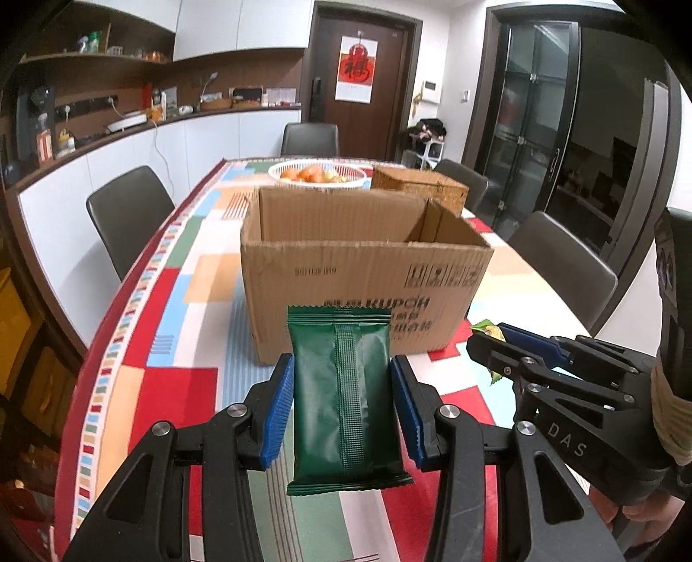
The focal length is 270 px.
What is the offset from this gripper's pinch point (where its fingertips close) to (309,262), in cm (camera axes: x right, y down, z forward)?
(-2.5, -5.9, 7.1)

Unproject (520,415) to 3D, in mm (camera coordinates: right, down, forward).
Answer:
(74, 50, 84)

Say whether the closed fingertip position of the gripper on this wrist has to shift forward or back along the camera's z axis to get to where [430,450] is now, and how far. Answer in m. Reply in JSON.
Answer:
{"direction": "back", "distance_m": 0.065}

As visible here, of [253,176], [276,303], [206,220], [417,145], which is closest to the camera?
[276,303]

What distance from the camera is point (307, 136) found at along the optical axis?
1.534 metres

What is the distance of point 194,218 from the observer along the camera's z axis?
0.535 m

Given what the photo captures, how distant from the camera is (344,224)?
1.113 ft

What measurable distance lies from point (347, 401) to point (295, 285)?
12.2 cm

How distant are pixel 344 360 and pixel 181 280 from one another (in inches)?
14.57

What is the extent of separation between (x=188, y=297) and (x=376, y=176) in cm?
56.5

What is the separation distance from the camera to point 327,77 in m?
1.782

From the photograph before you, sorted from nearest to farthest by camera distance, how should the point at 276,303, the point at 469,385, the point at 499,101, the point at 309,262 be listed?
the point at 309,262 → the point at 276,303 → the point at 469,385 → the point at 499,101

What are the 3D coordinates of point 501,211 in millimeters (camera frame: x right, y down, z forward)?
(1137, -600, 1606)

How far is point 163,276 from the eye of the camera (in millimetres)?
377

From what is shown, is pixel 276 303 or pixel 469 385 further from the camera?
pixel 469 385

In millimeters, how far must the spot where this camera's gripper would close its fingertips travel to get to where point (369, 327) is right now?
22

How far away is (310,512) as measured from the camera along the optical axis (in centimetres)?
16.9

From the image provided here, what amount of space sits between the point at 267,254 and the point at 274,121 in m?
1.947

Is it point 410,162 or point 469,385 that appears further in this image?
point 410,162

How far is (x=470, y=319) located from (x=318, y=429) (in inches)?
13.38

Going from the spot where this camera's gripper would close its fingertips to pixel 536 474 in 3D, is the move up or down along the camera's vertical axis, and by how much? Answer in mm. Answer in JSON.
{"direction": "down", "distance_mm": 19}

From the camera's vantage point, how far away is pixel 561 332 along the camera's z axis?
0.371 meters

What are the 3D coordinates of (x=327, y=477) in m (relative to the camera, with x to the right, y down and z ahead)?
(-0.007, 0.078, 0.095)

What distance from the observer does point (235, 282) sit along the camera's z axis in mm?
388

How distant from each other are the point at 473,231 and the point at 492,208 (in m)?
1.846

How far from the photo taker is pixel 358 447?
0.333 ft

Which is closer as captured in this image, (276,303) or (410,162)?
(276,303)
